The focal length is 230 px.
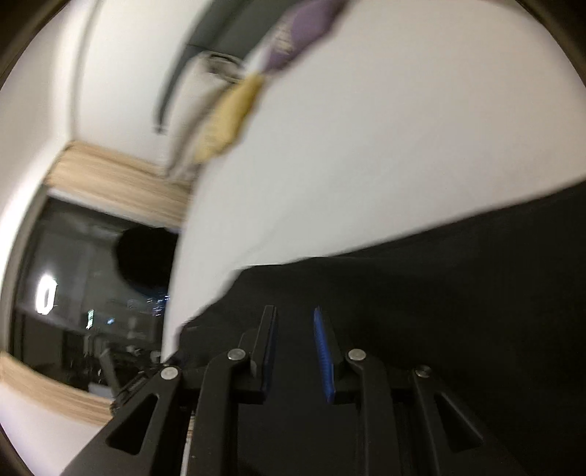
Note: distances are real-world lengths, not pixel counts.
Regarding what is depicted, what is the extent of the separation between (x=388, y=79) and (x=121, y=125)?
2785mm

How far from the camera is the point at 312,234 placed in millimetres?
264

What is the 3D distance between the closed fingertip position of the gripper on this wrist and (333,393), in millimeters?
63

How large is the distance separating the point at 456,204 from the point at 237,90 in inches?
40.31

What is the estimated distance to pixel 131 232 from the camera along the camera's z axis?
1742 mm

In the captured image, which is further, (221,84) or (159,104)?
(159,104)

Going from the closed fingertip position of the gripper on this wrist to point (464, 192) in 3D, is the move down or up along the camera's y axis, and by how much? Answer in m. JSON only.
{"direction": "up", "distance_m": 0.079}

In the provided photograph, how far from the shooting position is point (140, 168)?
217.2cm

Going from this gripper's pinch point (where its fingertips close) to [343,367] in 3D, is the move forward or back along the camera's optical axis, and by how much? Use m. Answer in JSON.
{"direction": "back", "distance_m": 0.051}

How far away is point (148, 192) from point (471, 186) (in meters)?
2.808

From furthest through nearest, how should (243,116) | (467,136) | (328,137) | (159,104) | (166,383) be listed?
(159,104), (243,116), (328,137), (467,136), (166,383)

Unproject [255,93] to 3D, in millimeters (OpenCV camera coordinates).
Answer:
(-156, -696, 813)

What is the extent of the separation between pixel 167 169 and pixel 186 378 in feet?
6.059

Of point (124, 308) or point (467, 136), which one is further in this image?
point (124, 308)

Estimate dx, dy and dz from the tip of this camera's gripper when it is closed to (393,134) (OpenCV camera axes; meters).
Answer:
(0.105, -0.158, 0.067)

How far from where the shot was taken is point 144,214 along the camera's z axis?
2.104 metres

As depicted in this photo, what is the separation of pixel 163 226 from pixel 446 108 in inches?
102.77

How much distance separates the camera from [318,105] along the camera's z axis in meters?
0.348

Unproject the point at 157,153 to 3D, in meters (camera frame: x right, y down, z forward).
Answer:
(-1.612, -1.188, 2.199)

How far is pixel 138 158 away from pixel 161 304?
6.005ft

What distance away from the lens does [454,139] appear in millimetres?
136

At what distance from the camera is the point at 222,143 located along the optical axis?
79.3 centimetres

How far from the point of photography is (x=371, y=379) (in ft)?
0.224

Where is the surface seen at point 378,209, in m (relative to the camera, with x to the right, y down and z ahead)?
(0.079, -0.039, 0.193)

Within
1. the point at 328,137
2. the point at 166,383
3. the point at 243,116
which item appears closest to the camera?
the point at 166,383

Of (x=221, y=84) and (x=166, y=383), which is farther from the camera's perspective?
(x=221, y=84)

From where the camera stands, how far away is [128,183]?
2.032 meters
